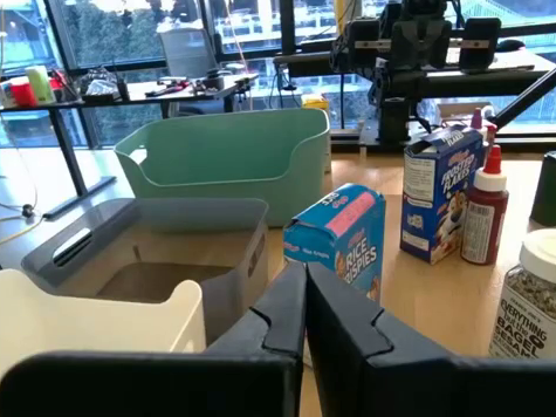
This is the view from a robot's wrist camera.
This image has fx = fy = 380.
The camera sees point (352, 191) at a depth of 268 millimetres.
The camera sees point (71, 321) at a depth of 308 millimetres.
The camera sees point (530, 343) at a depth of 235 millimetres.
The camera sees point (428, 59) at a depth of 491 millimetres.
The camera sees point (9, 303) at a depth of 301 millimetres.
